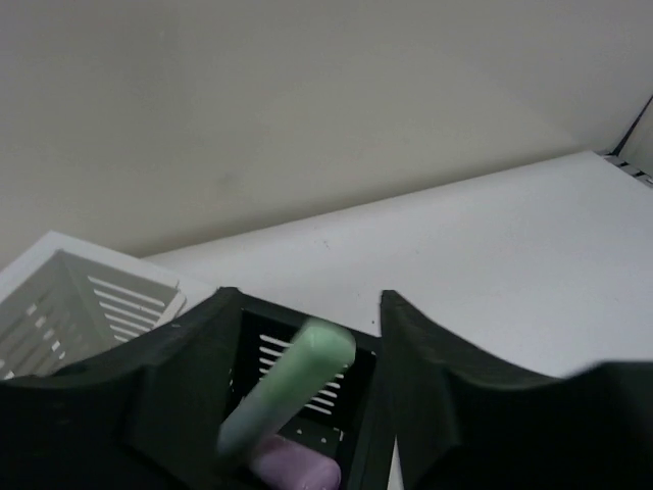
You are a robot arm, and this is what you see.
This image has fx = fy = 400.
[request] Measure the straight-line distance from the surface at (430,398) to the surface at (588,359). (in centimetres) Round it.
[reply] 38 centimetres
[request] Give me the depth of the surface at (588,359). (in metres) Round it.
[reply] 0.37 metres
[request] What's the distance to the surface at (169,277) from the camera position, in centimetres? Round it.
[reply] 22 centimetres
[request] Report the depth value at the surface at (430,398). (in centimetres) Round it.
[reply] 8 centimetres
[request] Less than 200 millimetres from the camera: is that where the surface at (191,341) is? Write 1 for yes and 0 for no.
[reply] 1
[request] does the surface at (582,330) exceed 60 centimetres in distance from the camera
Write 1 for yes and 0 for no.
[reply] 0
